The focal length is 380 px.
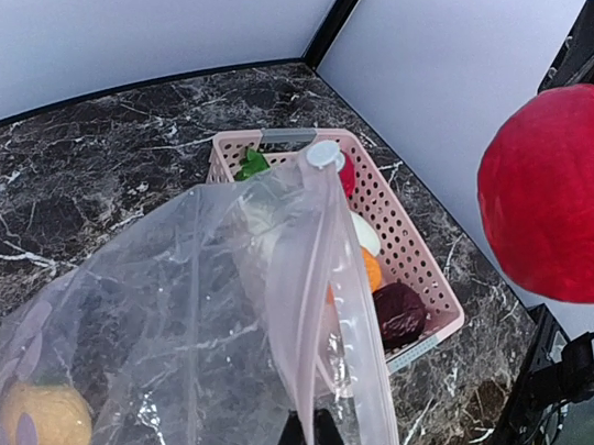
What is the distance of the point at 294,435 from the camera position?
0.249 ft

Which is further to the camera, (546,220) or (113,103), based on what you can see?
(113,103)

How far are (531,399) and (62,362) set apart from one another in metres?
0.618

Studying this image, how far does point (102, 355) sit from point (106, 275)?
80mm

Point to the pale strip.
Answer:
(303, 289)

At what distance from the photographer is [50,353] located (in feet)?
0.866

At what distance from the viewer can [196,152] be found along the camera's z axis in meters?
0.477

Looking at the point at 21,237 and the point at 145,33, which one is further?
the point at 145,33

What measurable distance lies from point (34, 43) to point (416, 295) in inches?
21.69

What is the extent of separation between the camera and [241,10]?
0.551 metres

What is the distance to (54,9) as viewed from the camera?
332mm

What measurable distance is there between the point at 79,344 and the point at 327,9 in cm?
72.6

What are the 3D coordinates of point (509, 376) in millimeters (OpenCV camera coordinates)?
(331, 240, 491)

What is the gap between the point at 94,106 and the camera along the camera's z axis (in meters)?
0.445

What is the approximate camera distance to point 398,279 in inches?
18.41

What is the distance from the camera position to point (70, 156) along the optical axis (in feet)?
1.282

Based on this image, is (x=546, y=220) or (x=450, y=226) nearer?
(x=546, y=220)

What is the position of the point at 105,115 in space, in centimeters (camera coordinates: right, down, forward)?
(-25.5, -14.1, 44.4)
